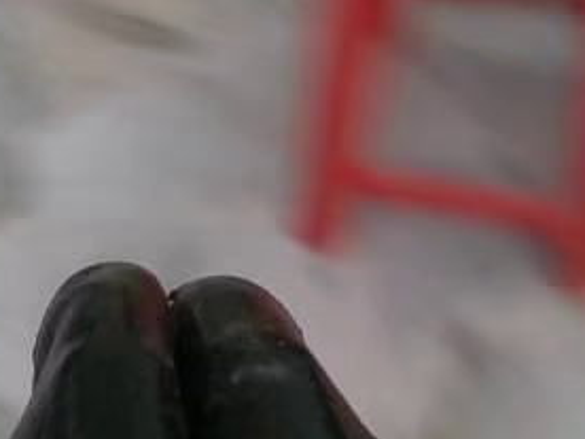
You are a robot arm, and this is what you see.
What is the distance between the camera and pixel x=261, y=242 (centimeters)? Answer in JSON.
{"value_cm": 100}
please estimate depth for pixel x=454, y=363
Answer in centimeters. Answer in JSON.
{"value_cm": 91}
What's the distance from my viewpoint to pixel x=316, y=185 (centimeters)? Answer in JSON.
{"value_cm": 91}
Can you measure pixel x=278, y=223 to pixel x=316, y=185 (centimeters)? Answer in JSON.
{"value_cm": 12}
